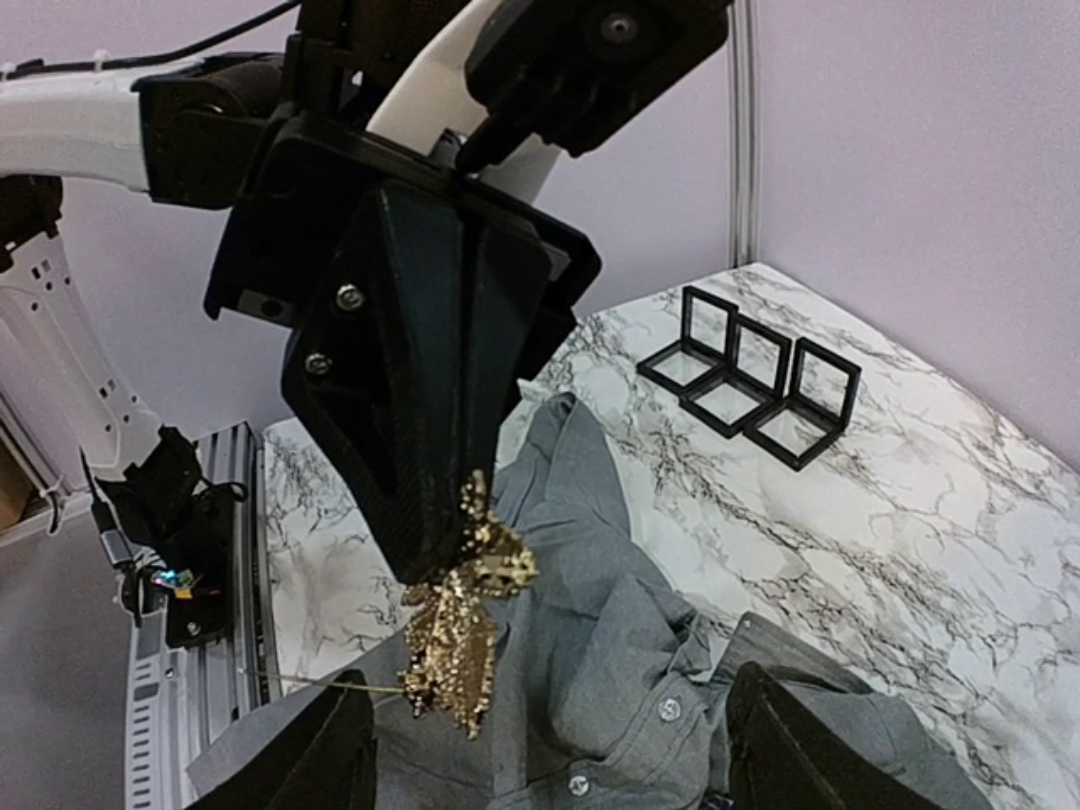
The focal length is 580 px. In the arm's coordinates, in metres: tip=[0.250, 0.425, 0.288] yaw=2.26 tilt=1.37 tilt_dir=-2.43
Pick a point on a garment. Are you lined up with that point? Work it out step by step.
Garment: at (604, 718)
Going straight down, the gripper lands at: (549, 699)
Error right in the picture ≈ 0.003 m
Error up in the picture ≈ 0.075 m, after correcting for the viewing angle (in raw pixels, the point is below the landing spot)
Picture right, in the arm's axes = (cos(yaw), sin(yaw)) = (cos(2.26), sin(2.26)) = (-0.636, 0.772)
Picture up, in the arm's axes = (-sin(yaw), cos(yaw)) = (-0.772, -0.636)
Move = error right × picture right + error up × picture up = 0.003 × (-0.636, 0.772) + 0.075 × (-0.772, -0.636) = (-0.060, -0.045) m
Goal = tip + move = (0.250, 0.425) + (-0.060, -0.045) = (0.190, 0.380) m
Length of the move = √((-0.060)² + (-0.045)²) = 0.075 m
Lined up (within 0.02 m)? 0.075 ≥ 0.02, so no
